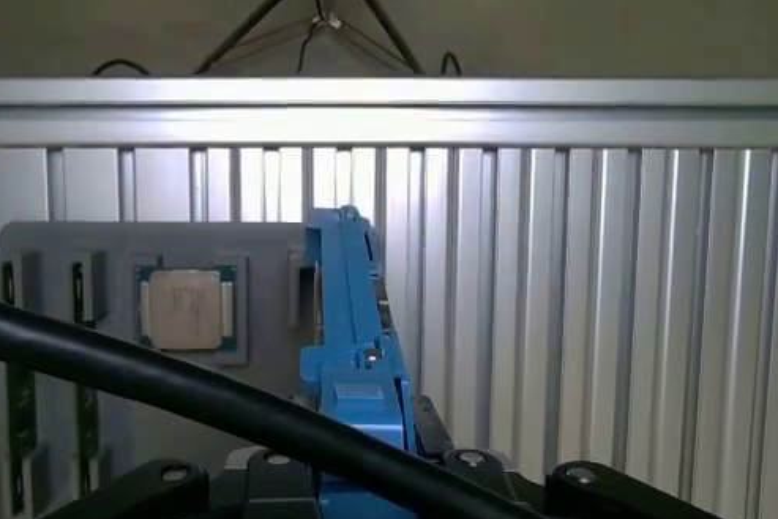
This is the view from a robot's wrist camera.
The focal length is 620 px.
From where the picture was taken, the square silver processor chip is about 32.4 cm away.
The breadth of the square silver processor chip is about 4.3 cm.
